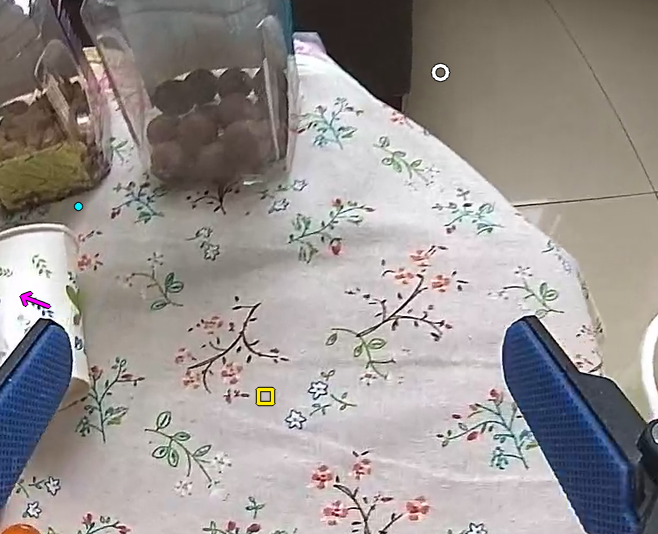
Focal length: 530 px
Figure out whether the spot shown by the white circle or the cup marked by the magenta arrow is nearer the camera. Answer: The cup marked by the magenta arrow.
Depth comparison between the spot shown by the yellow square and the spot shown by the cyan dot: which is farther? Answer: The spot shown by the cyan dot.
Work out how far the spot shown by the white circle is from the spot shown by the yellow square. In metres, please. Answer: 0.626 m.
